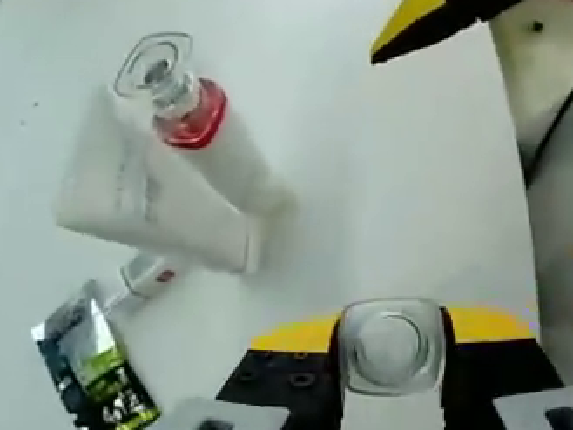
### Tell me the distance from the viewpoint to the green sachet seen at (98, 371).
approx. 29.1 cm

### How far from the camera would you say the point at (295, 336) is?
approx. 9.6 cm

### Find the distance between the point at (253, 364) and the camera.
approx. 8.3 cm

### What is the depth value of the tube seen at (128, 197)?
approx. 14.8 cm

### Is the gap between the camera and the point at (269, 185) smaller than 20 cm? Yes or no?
no

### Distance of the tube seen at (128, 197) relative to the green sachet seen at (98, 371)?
approx. 24.0 cm

